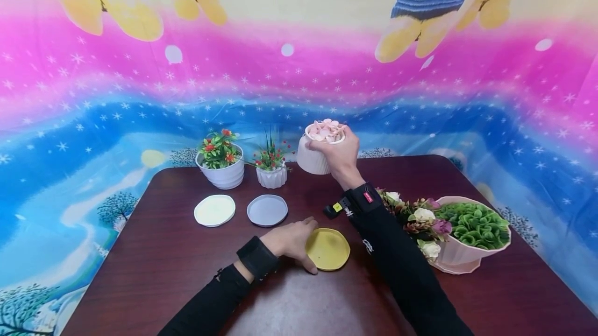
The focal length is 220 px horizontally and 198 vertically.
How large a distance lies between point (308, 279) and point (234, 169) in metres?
0.348

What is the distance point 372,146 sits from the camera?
0.743 m

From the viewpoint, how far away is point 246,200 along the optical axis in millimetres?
617

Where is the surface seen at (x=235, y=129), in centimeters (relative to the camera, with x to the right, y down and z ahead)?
(-17.8, -12.9, 65.6)

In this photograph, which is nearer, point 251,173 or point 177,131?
point 177,131

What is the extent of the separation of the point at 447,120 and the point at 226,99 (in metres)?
0.651

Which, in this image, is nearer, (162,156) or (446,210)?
(446,210)

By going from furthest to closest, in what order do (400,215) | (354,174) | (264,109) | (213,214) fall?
(264,109)
(213,214)
(400,215)
(354,174)

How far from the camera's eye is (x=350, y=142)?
43.2cm

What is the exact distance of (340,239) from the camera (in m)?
0.528

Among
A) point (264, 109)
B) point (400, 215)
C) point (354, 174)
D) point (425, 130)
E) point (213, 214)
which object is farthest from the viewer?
point (425, 130)

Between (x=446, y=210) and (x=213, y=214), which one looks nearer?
(x=446, y=210)

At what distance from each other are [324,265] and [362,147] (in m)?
0.443

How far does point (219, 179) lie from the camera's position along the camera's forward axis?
60.6 centimetres

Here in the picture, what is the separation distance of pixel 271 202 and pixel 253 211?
54mm

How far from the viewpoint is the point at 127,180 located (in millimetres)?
589

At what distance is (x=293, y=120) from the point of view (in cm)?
65.4

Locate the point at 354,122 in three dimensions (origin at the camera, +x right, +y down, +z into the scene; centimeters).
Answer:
(18.2, -15.6, 67.3)

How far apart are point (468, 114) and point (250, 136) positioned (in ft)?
2.175

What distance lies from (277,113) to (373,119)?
11.75 inches

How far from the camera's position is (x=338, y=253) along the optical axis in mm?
502

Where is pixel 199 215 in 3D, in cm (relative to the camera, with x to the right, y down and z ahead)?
(-24.8, 13.6, 56.7)

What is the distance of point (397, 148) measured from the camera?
2.447 feet
